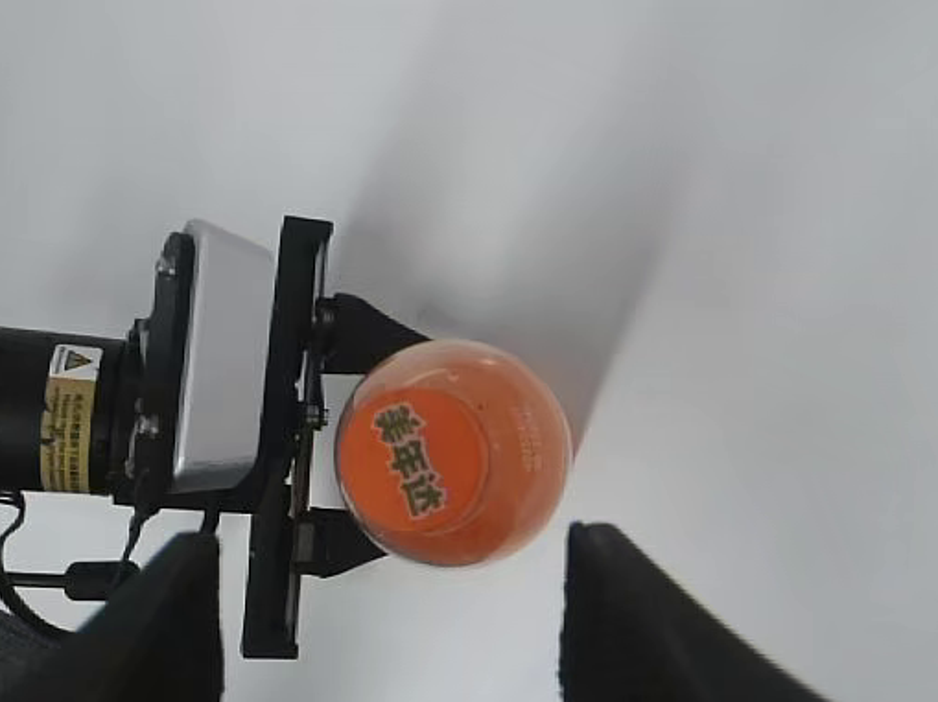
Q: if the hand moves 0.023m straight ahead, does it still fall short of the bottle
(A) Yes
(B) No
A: (A) Yes
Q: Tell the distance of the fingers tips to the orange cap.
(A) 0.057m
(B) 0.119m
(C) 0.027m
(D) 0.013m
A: (A) 0.057m
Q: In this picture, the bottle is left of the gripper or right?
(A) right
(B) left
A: (A) right
